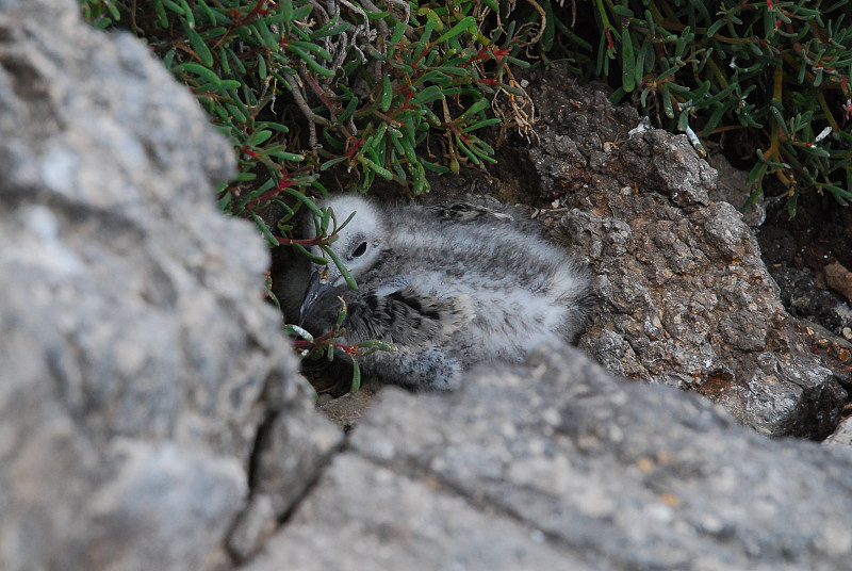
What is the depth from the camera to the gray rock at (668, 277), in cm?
350.7
